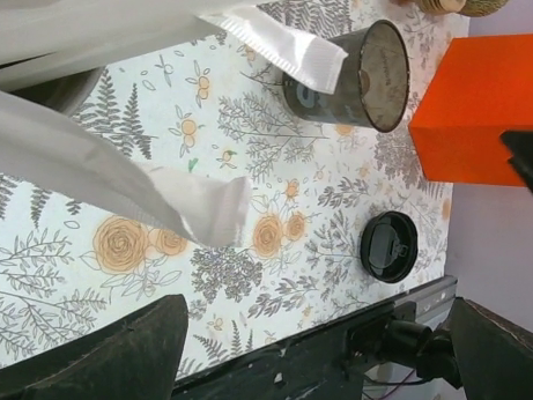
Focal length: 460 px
sideways offset the cup at 379,84 vs gripper
In inches, please. Format: JSON Positive means right.
Answer:
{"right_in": 2.1}
How much reach is still needed along the approach axis to get level with the cup at 379,84? In inches, please. Format: JSON
Answer:
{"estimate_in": 12.0}
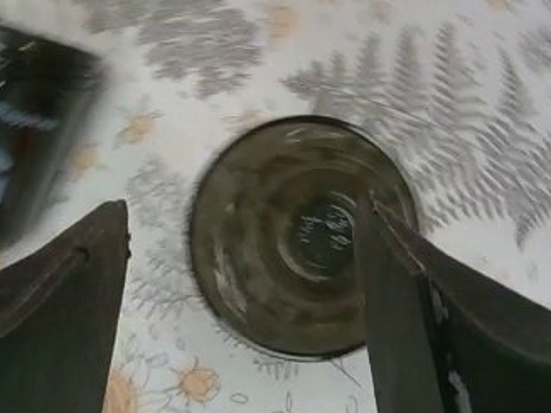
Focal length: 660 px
sideways offset the cup at 4,100 vs gripper
In inches, please. Format: JSON Use signs: + is right.
Answer:
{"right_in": -4.3}
How much reach is still needed along the approach axis to get level with the cup at 4,100? In inches, please. Format: JSON
Answer:
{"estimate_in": 4.8}
